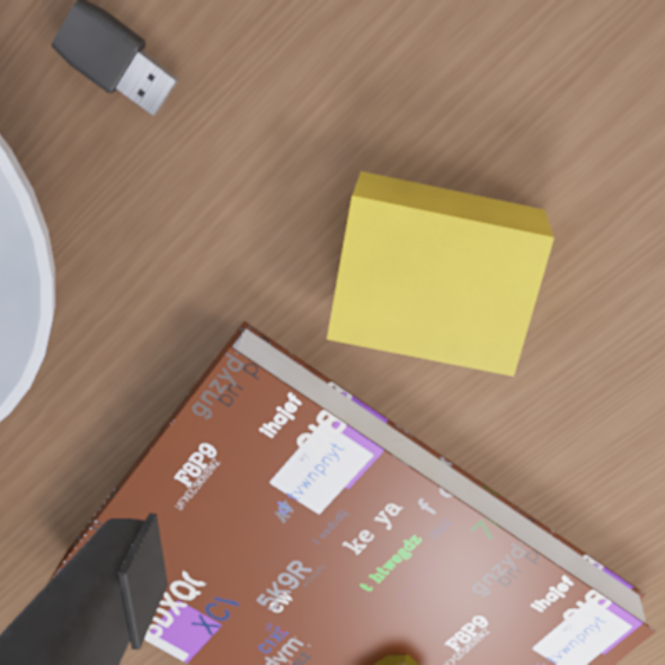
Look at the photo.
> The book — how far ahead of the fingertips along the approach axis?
0.117 m along the approach axis.
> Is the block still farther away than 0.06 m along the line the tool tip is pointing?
Yes
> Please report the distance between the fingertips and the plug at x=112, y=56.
The plug at x=112, y=56 is 0.166 m away.
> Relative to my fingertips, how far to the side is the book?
0.032 m to the left, roughly.
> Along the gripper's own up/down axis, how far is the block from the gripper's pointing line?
Looks like 0.005 m up.
